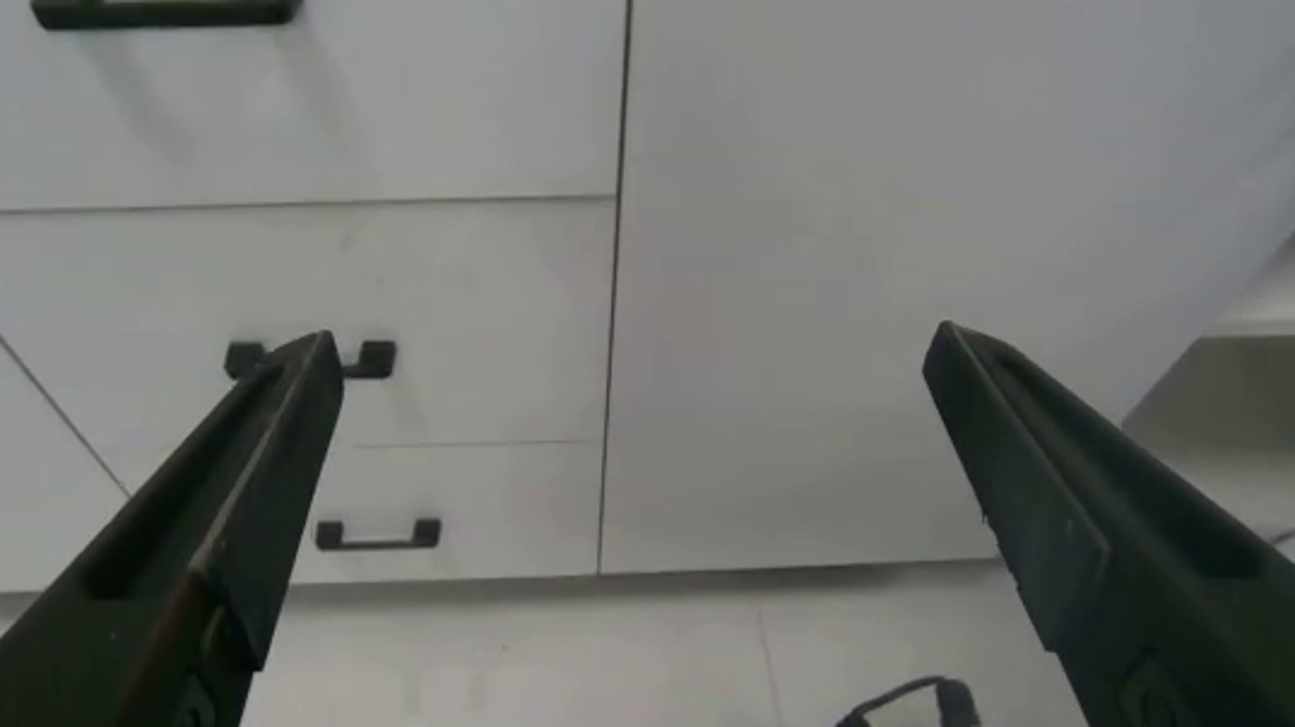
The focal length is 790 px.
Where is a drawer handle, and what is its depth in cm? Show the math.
Pixel: (71, 8)
Endpoints: (32, 7), (301, 0)
Apparent span = sqrt((301 - 32)^2 + (7 - 0)^2) = 269 px
Actual span ≈ 10.3 cm
Distance from the camera = focal length * actual span / apparent span = 790 * 10.3 / 269 = 30.2 cm
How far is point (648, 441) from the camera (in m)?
0.598
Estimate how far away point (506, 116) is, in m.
0.376
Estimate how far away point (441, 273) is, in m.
0.452
